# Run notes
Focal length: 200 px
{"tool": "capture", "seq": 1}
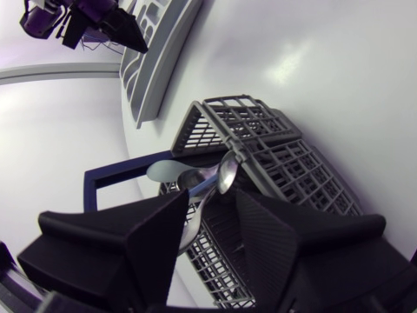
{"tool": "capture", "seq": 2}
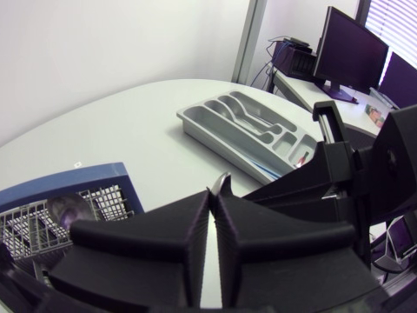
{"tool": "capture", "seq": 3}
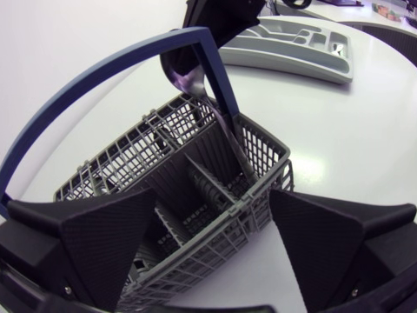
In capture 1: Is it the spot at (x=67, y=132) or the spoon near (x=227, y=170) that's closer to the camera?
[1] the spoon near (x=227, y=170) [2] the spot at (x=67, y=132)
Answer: [1]
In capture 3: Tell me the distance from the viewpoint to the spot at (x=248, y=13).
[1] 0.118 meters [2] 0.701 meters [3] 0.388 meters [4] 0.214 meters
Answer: [1]
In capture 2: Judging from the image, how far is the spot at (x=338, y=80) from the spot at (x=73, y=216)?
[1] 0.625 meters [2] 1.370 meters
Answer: [2]
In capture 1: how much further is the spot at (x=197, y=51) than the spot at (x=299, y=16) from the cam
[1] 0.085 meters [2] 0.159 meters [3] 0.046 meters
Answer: [2]
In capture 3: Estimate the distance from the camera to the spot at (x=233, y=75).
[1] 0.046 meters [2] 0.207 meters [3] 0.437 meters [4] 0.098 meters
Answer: [3]
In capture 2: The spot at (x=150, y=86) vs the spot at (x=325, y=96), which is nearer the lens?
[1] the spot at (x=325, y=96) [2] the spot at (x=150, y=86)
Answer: [2]
